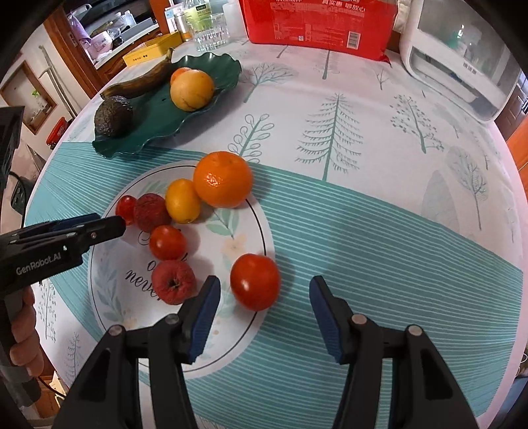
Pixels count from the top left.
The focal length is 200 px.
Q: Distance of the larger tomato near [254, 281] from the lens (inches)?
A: 4.6
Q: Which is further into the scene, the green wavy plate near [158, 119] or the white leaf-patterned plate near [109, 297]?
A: green wavy plate
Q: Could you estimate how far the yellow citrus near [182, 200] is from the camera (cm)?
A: 14.0
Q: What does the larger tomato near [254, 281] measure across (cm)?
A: 3.2
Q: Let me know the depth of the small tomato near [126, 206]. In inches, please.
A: 6.0
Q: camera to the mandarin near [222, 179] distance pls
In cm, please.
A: 13.2
